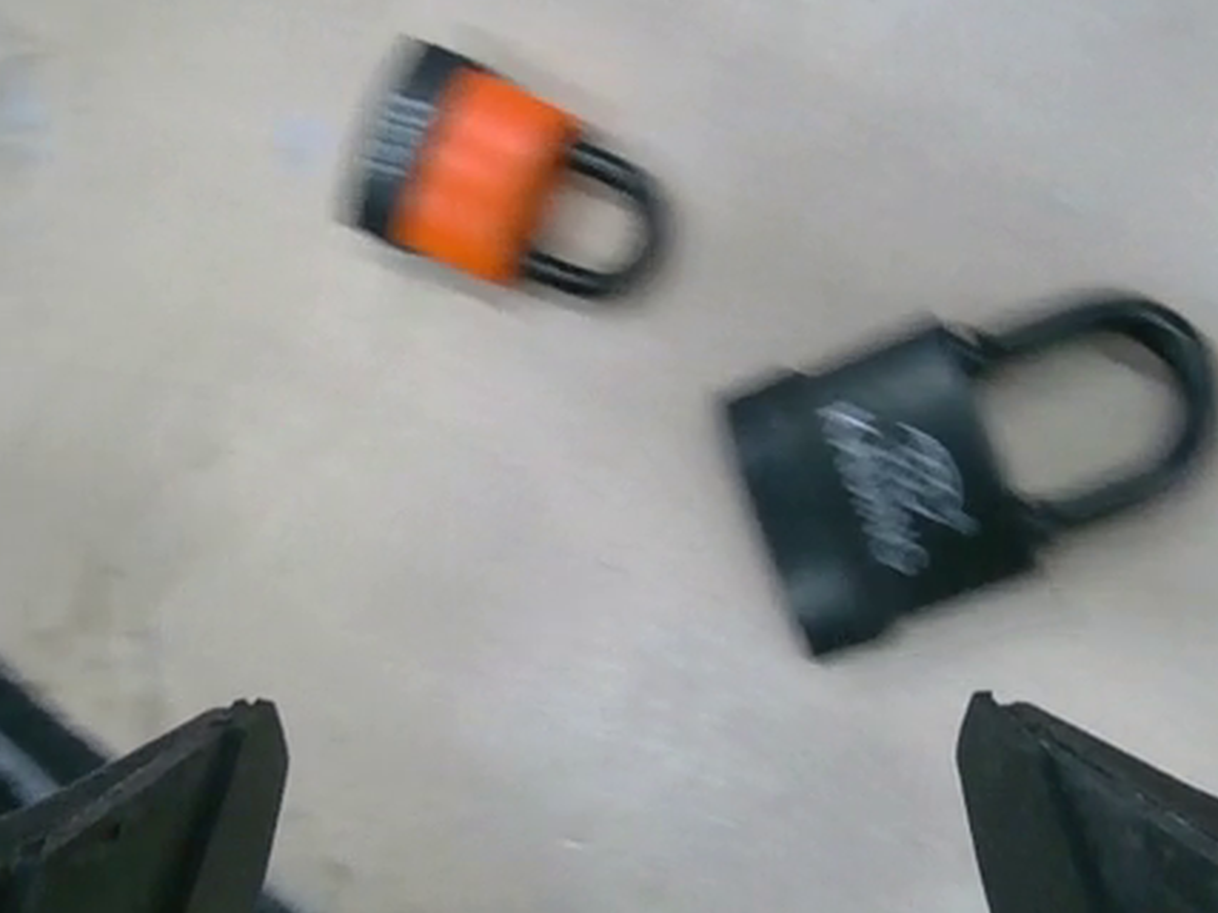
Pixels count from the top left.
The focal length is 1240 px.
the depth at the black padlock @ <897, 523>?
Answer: 0.230 meters
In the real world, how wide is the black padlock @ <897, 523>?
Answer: 0.048 meters
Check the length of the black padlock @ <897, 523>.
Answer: 0.086 meters
